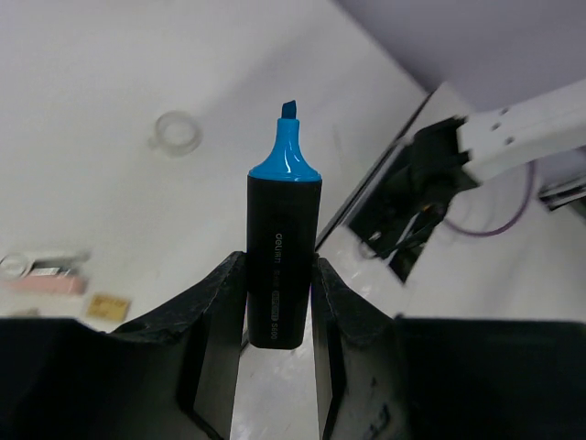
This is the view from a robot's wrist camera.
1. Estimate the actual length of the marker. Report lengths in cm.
9.7 cm
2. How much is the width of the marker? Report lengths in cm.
2.6 cm
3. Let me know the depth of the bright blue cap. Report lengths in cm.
12.9 cm
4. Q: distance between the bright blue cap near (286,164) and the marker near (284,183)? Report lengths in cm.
0.7 cm
